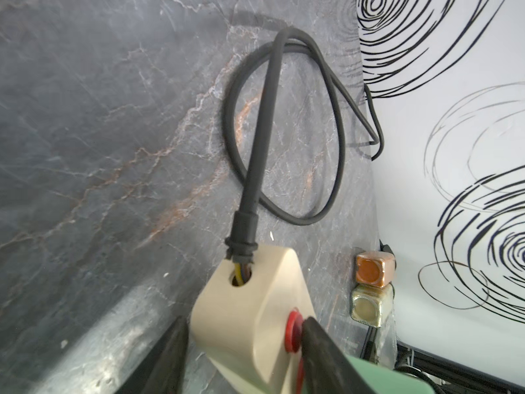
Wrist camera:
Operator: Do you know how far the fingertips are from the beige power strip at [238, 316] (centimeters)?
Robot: around 2.3 centimeters
